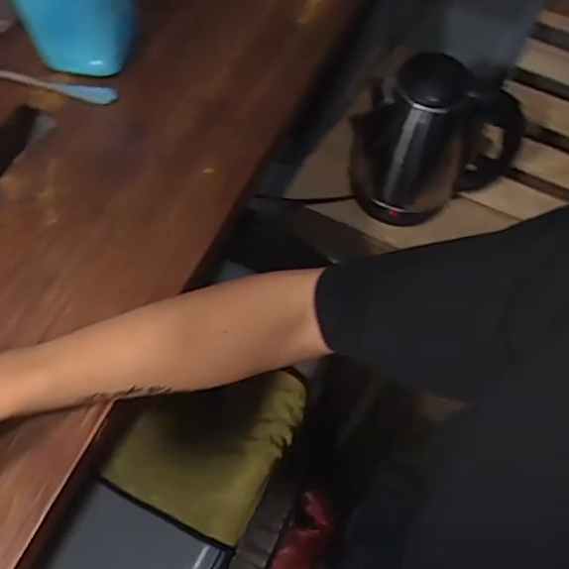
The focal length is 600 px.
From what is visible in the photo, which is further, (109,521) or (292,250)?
(292,250)

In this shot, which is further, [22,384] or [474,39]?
[474,39]

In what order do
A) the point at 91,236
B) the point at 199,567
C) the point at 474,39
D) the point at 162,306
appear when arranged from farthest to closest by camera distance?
the point at 474,39 → the point at 199,567 → the point at 91,236 → the point at 162,306

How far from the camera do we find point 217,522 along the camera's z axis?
65.9 centimetres

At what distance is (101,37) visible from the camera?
0.55m

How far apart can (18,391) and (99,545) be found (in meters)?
0.37

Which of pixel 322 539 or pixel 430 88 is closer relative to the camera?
pixel 430 88

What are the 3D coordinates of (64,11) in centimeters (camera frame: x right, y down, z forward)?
(-19.1, -23.8, 52.3)

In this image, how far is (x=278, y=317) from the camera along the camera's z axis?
395 millimetres

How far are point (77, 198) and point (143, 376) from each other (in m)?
0.21

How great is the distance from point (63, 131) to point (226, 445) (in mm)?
373

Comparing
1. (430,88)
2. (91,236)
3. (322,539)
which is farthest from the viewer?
(322,539)

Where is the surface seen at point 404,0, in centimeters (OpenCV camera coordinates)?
(15.8, -37.4, 79.1)

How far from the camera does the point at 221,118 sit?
1.833 feet

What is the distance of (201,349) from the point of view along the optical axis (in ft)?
1.28

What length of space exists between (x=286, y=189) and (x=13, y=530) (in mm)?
612

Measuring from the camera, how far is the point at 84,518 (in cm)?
65.4

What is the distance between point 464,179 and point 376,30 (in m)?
0.24

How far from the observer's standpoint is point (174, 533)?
64.9 centimetres

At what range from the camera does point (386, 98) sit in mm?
720

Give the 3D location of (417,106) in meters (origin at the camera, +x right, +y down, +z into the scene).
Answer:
(0.157, -0.210, 0.709)

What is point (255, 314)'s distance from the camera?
0.39 meters

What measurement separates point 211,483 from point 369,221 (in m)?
0.43
